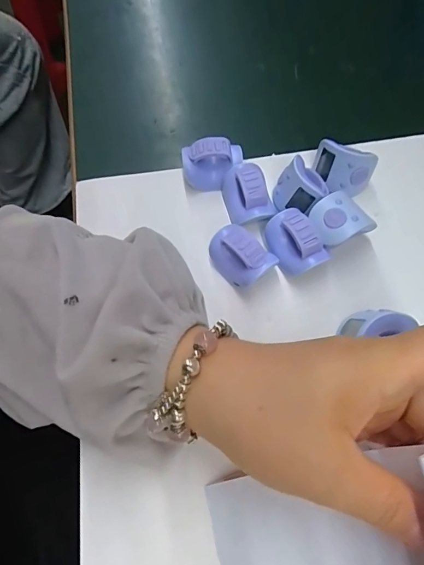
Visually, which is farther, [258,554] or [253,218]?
[253,218]

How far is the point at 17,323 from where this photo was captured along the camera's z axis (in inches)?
7.26

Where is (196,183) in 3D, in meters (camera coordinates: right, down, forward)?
(-0.011, -0.070, 0.287)

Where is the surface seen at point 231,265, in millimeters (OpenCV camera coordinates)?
(12, -10, 249)

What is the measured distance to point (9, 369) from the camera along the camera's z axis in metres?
0.18

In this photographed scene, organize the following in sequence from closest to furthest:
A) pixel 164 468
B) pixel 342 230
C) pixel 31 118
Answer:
pixel 164 468 < pixel 342 230 < pixel 31 118

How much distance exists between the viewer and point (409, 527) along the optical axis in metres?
0.15

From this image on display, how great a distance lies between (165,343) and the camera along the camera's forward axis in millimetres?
176

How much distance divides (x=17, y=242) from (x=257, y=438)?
5.70 inches

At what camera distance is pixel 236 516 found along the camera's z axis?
7.95 inches

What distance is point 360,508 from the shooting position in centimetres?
15.3

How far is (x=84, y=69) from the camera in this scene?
36.6 cm

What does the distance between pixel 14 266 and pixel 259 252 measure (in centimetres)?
13.0

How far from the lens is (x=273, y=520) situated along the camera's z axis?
0.645ft

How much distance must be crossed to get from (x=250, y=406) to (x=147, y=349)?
0.05m

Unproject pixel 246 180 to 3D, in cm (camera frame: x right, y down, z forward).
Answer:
(2.2, -6.5, 25.8)

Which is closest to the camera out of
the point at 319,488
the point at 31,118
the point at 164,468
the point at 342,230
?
the point at 319,488

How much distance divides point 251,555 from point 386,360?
0.12 meters

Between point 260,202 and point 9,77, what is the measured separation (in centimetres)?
77.6

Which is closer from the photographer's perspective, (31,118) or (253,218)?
(253,218)

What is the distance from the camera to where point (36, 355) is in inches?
7.27

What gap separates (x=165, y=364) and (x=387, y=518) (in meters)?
0.10

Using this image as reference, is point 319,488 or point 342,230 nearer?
point 319,488
